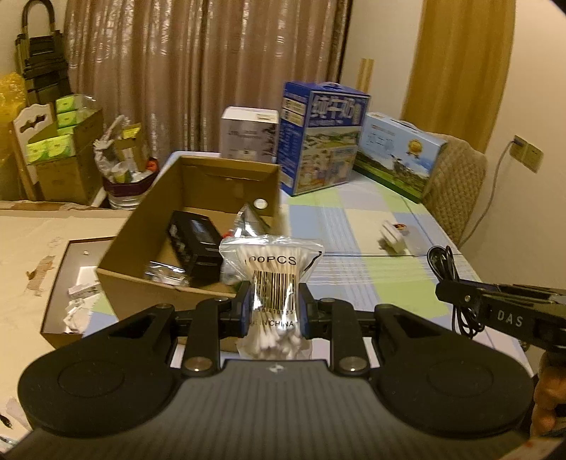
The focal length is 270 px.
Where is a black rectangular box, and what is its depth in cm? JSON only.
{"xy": [196, 244], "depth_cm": 40.2}
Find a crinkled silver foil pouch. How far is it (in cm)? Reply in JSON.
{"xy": [248, 223], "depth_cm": 43.8}
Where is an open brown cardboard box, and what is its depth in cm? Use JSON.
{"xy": [138, 242], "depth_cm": 36.6}
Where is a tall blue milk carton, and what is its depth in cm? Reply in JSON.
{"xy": [322, 138], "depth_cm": 62.5}
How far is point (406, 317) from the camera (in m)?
0.083
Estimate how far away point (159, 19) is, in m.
1.130
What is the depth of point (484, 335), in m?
0.369
